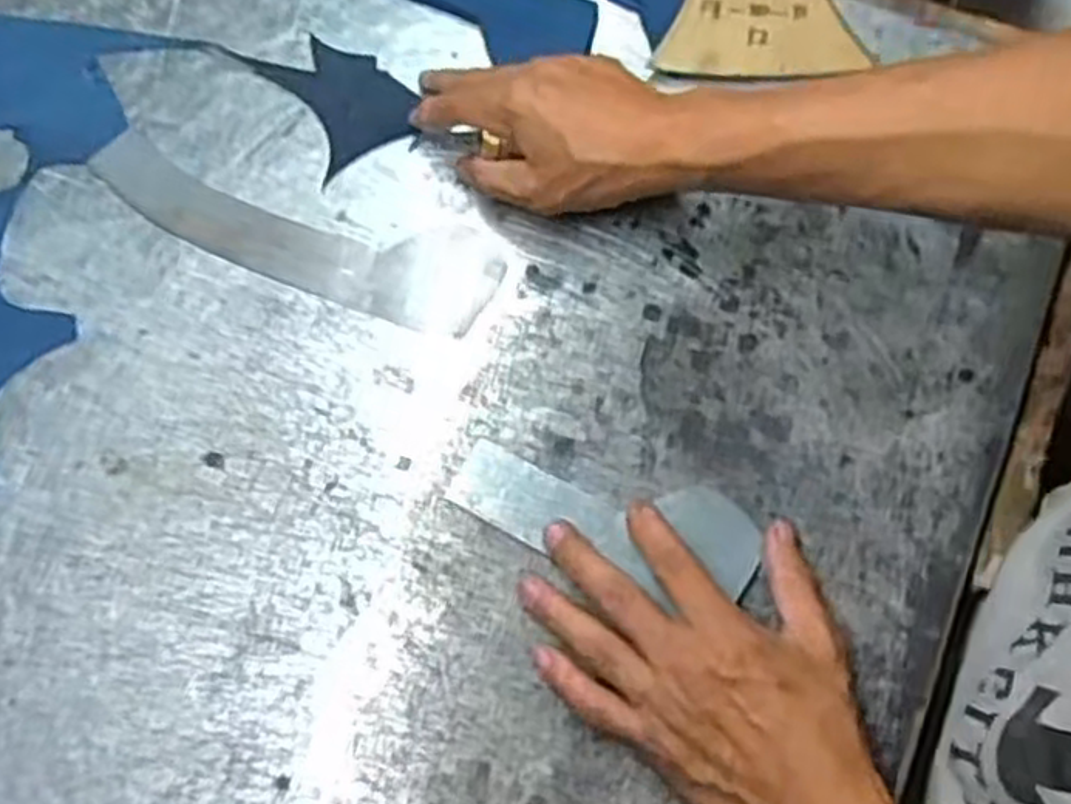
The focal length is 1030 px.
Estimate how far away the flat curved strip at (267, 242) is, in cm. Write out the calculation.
Endpoints: (89, 168), (496, 295)
Physical span ≈ 23.1 cm
Apparent span = √((496 − 89)² + (295 − 168)²) = 426 px
Depth = focal length × physical span / apparent span = 1030 × 23.1 / 426 = 55.9 cm
